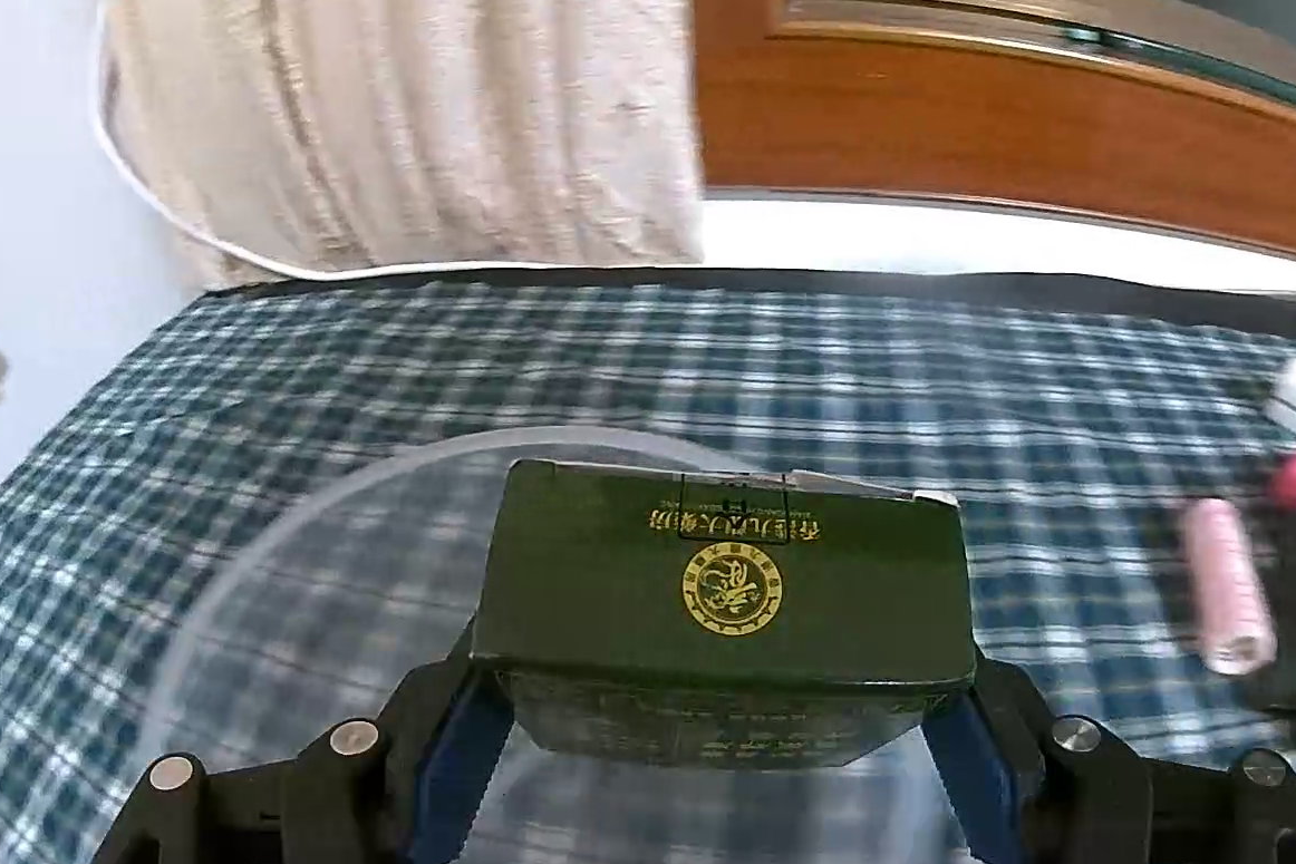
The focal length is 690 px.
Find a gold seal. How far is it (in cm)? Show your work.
Position in the image: (727, 582)
Edges: (682, 589), (784, 589)
Size in pixels = 784 − 682 = 102 px
Real size ≈ 1.3 cm
Distance = focal length × real size ÷ size in pixels = 690 × 1.3 ÷ 102 = 8.8 cm
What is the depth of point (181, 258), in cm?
42.4
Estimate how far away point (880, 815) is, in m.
0.159
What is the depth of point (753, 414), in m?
0.315
